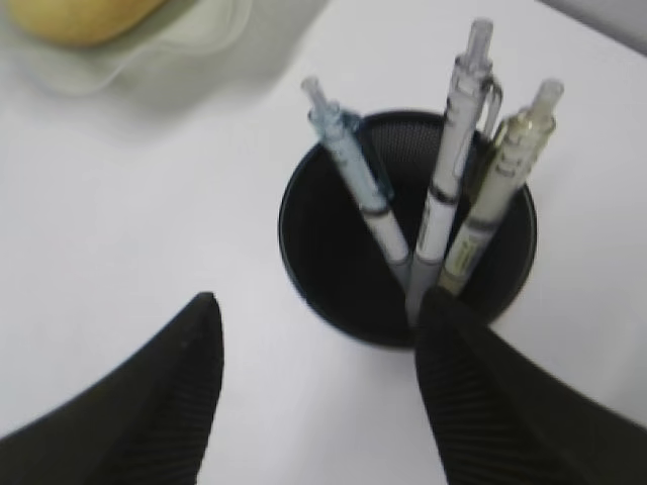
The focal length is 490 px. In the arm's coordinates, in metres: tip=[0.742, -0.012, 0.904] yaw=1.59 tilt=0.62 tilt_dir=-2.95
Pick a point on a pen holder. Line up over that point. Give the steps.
Pen holder: pixel (338, 270)
Spot straight below the gripper: (332, 324)
Offset right in the image ~ -0.004 m
Offset up in the image ~ 0.024 m
Image right, in the arm's axes = (cos(yaw), sin(yaw)) = (cos(1.59), sin(1.59)) = (-0.019, 1.000)
Image up, in the arm's axes = (-sin(yaw), cos(yaw)) = (-1.000, -0.019)
Move = offset right * image right + offset up * image up = -0.004 * (-0.019, 1.000) + 0.024 * (-1.000, -0.019) = (-0.024, -0.004) m
New position = tip + move = (0.742, -0.012) + (-0.024, -0.004) = (0.718, -0.016) m
Distance to move = sqrt((-0.024)**2 + (-0.004)**2) = 0.024 m
Already lined up (within 0.02 m)? 0.024 >= 0.02, so no
